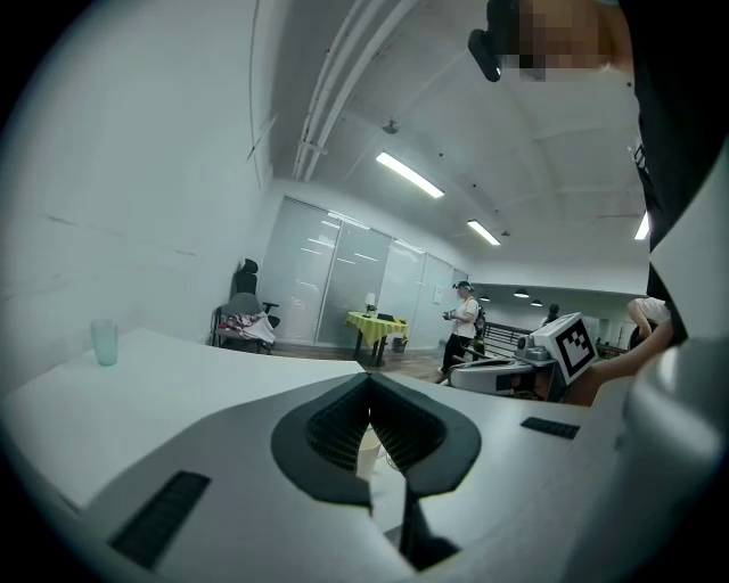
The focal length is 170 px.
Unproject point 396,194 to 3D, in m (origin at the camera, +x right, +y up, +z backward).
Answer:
(0.644, 1.983, -3.207)

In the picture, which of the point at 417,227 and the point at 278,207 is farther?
the point at 417,227

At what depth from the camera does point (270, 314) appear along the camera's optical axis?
94.56 inches

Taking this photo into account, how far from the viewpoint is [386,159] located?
5.981ft

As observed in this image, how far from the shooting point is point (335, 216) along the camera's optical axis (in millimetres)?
2746

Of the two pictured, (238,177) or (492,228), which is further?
(492,228)

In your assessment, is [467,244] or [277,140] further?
[467,244]

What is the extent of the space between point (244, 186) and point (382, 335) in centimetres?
226.1

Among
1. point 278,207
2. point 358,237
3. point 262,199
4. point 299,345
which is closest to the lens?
point 262,199

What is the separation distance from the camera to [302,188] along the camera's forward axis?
243.1 centimetres

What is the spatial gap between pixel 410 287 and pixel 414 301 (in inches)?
12.43

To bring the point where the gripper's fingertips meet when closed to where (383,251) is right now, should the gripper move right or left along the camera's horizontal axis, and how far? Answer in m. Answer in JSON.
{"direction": "right", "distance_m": 0.332}

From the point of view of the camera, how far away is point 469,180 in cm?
263.5

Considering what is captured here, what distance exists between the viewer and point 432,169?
248.9 cm

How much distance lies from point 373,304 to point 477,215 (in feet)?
10.624

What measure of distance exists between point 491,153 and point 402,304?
124.13 inches

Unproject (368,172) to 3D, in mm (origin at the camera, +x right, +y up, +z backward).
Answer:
(58, 2222, -2842)

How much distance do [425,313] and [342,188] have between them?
3.119m

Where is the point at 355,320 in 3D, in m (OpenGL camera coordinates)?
(-0.132, -0.415, -2.380)

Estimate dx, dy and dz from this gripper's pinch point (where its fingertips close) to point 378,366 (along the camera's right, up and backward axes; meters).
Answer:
(0.193, -1.082, -2.352)

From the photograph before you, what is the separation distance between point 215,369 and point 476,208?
4.441 metres

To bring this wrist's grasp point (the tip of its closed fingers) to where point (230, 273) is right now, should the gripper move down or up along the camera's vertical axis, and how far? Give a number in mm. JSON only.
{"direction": "up", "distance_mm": 248}

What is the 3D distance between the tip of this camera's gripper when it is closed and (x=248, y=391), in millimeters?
428

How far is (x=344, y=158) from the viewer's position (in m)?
2.620

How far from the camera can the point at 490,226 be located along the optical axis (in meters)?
3.566

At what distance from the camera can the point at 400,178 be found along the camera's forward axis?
284.1cm

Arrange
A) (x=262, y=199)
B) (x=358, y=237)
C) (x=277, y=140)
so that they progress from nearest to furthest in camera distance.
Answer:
(x=277, y=140) < (x=262, y=199) < (x=358, y=237)
